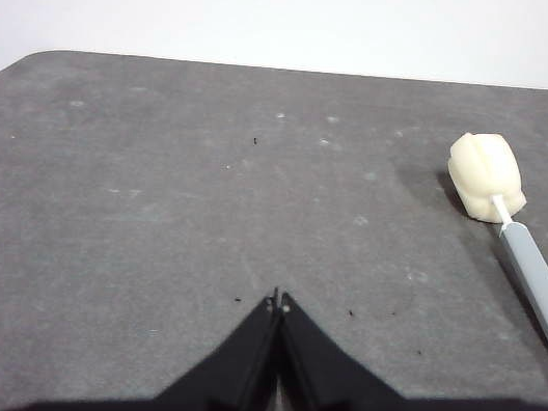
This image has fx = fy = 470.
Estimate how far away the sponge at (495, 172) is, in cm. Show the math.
Actual size ≈ 5.3 cm
Edges: (457, 189), (516, 163)
Size in the image = √((516 - 457)² + (189 - 163)²) = 64 px
Distance from the camera = focal length · actual size / size in the image = 470 · 5.3 / 64 = 38.9 cm
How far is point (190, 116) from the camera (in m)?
0.559
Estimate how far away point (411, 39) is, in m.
0.723
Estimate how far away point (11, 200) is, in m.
0.378
